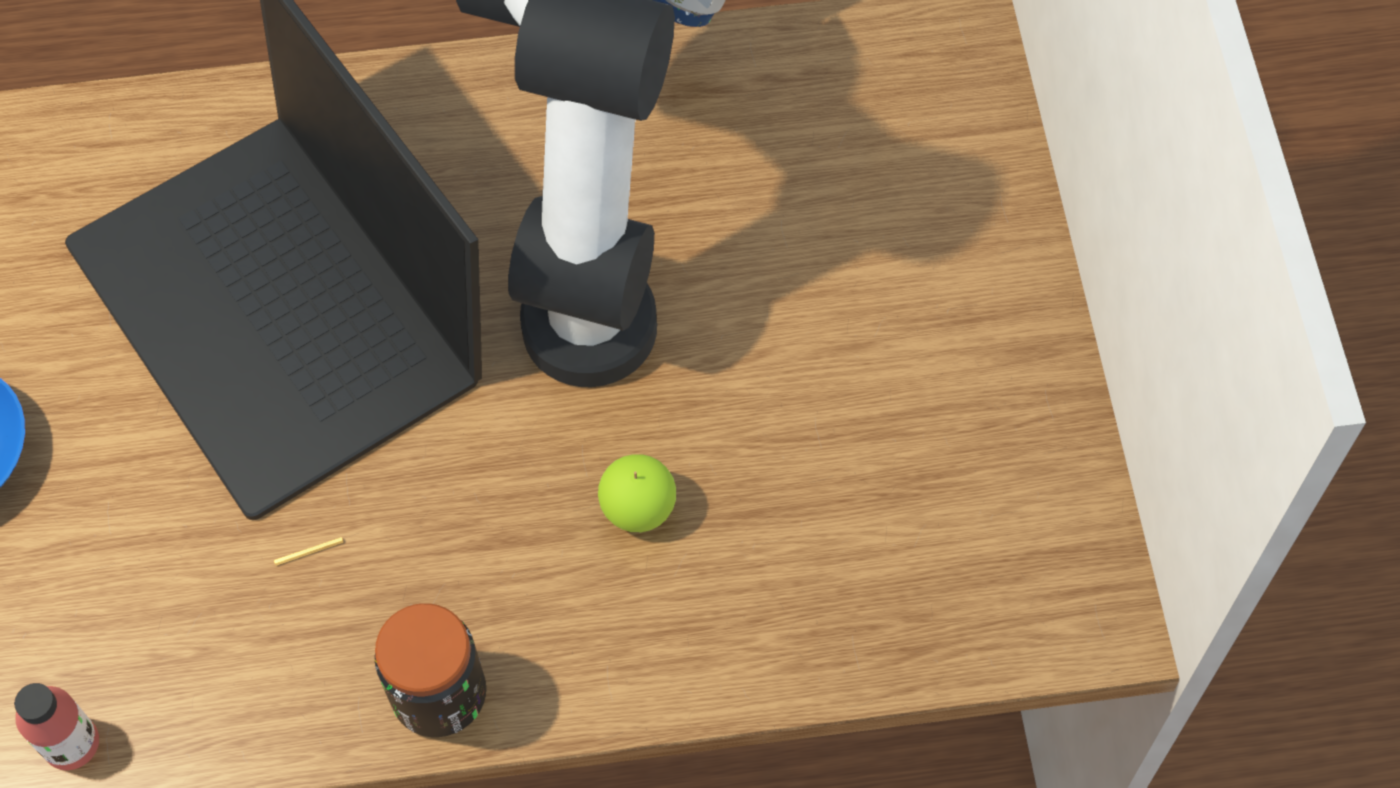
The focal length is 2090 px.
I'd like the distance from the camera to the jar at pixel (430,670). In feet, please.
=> 5.4 ft
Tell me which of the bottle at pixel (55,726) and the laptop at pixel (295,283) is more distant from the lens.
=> the laptop
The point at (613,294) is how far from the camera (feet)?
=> 5.8 ft
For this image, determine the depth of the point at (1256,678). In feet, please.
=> 8.2 ft
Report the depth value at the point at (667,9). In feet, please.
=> 5.4 ft
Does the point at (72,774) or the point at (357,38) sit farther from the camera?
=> the point at (357,38)
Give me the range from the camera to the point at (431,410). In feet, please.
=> 6.1 ft
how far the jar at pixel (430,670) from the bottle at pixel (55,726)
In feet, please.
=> 1.0 ft
